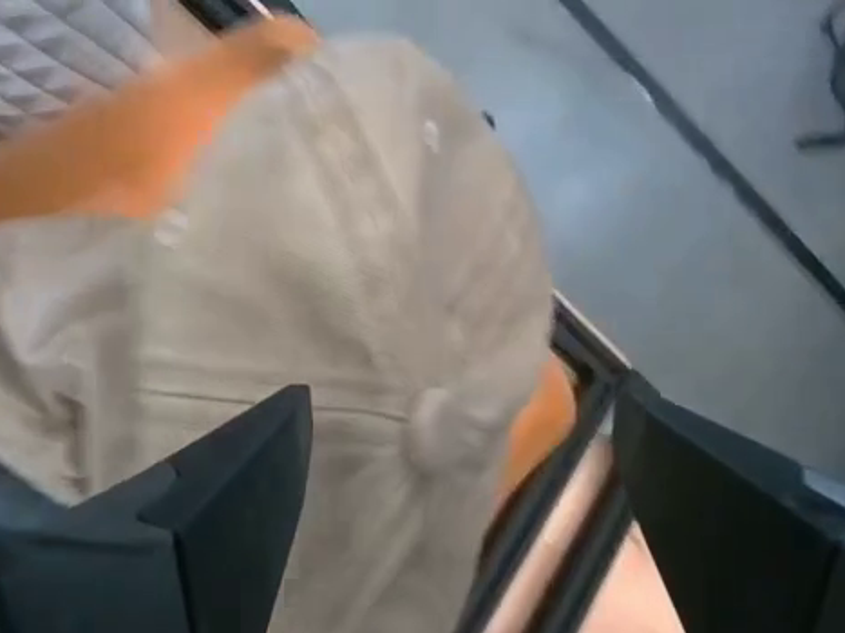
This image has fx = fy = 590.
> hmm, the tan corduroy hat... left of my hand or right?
left
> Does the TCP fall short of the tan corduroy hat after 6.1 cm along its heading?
No
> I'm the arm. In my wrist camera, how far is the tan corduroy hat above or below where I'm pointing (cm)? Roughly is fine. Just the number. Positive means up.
2
